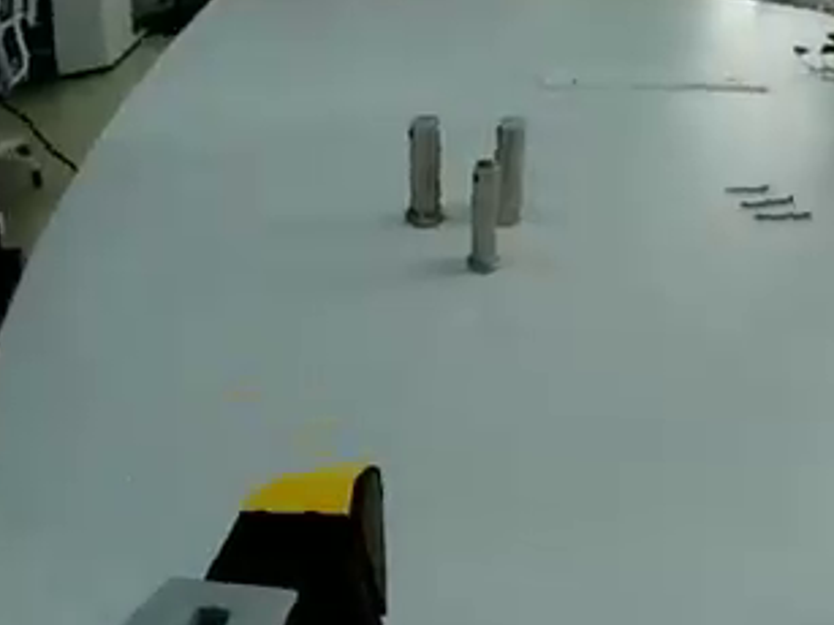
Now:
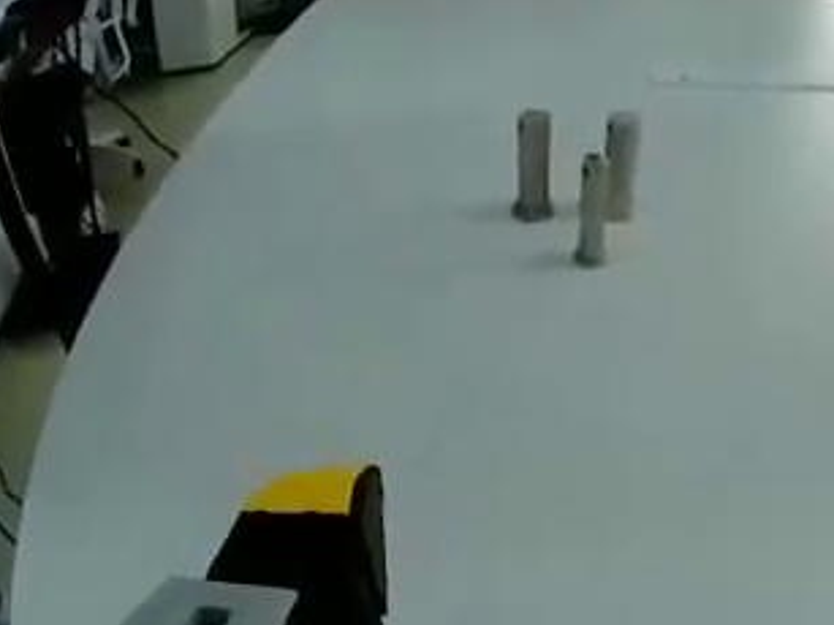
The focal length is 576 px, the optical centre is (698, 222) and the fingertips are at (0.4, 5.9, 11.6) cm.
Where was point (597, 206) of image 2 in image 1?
[489, 212]
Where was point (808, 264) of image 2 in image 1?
[701, 266]
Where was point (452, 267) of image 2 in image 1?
[352, 277]
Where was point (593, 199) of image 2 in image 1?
[484, 205]
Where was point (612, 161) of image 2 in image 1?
[502, 166]
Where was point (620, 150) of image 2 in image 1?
[509, 155]
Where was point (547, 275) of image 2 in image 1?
[444, 283]
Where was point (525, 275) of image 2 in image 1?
[423, 283]
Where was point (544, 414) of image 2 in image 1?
[454, 419]
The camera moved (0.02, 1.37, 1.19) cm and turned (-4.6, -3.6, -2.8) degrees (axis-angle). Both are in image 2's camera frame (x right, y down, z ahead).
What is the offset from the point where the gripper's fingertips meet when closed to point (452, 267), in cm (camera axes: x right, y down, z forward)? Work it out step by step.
In image 1: (352, 277)
Lens distortion: too large to triangulate
Estimated depth ≈ 29.5 cm
Right of the camera ≈ -13.5 cm
Down from the camera ≈ 2.5 cm
Offset = (right, down, depth) − fingertips = (-13.5, 2.5, 29.5) − (0.4, 5.9, 11.6) = (-13.9, -3.4, 17.9) cm
Between the fingers? no
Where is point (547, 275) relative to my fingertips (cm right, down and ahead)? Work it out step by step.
In image 1: (444, 283)
Lens distortion: too large to triangulate
Estimated depth ≈ 30.3 cm
Right of the camera ≈ -8.2 cm
Down from the camera ≈ 2.9 cm
Offset = (right, down, depth) − fingertips = (-8.2, 2.9, 30.3) − (0.4, 5.9, 11.6) = (-8.6, -3.0, 18.7) cm
Between the fingers? no
